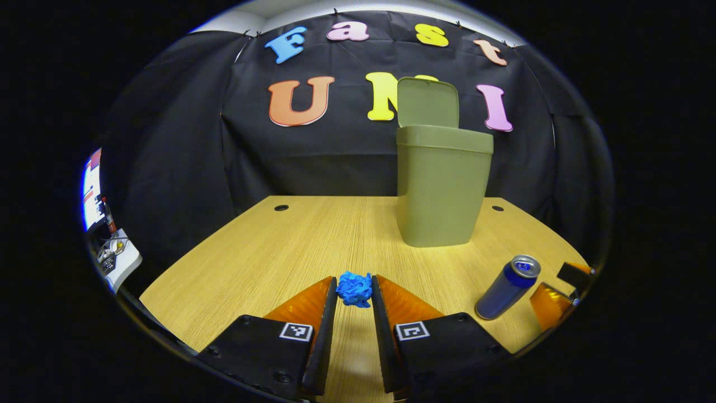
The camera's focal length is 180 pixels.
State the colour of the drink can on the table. The can is blue.
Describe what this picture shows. A gripper holds a small crumpled blue object above a pale wooden table with an open-lidded green bin and a can on it, in front of a dark cloth backdrop with colourful letters.
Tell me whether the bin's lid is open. Yes, the bin's lid is open.
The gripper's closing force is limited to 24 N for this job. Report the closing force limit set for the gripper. The closing force limit is 24 N.
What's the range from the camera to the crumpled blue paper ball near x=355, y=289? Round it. 12 cm
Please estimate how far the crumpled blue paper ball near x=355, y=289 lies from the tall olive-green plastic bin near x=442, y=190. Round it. 29 cm
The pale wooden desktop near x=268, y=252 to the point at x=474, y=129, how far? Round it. 96 cm
